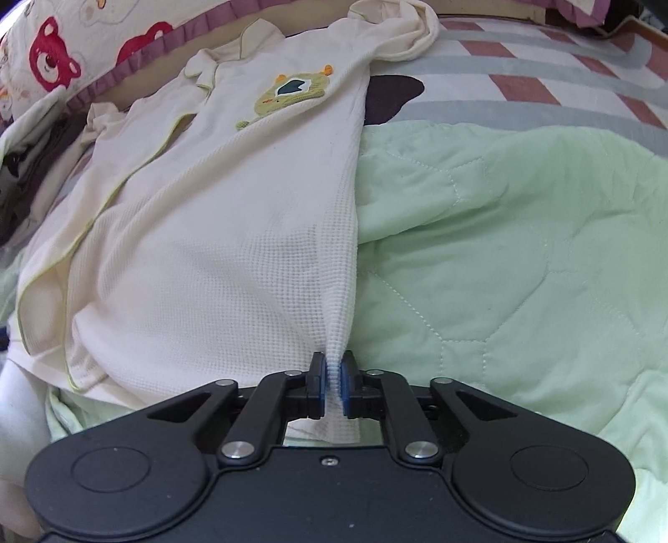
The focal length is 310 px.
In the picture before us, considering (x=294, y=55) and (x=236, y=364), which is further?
(x=294, y=55)

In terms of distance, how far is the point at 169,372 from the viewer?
15.3 centimetres

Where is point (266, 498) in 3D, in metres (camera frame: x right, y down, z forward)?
(-0.011, 0.036, 0.045)

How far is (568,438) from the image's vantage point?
0.167 feet

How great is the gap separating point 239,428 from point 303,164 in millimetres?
195

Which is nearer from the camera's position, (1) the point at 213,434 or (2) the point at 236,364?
(1) the point at 213,434

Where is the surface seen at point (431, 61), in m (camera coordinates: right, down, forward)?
(0.130, -0.293, 0.298)

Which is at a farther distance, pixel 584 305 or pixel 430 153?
pixel 430 153

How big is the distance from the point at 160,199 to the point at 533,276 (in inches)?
10.09

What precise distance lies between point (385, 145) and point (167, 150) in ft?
0.868

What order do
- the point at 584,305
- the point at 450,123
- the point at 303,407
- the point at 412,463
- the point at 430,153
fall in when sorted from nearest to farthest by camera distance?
1. the point at 412,463
2. the point at 303,407
3. the point at 584,305
4. the point at 430,153
5. the point at 450,123

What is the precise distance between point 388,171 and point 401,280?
0.080 metres

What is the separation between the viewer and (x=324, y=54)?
0.333m

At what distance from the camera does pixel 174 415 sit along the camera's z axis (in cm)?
7.1

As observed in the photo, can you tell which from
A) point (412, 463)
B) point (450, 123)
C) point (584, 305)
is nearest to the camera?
point (412, 463)

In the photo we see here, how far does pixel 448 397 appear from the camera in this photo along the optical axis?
7.9 centimetres

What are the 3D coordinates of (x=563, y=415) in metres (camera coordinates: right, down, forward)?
(0.118, 0.062, 0.115)

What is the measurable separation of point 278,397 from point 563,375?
14.1 centimetres

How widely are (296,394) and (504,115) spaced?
0.982ft

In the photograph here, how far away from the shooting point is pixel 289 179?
0.680ft

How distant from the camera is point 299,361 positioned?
5.59 inches

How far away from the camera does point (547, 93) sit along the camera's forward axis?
230mm

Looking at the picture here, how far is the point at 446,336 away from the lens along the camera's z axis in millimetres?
153
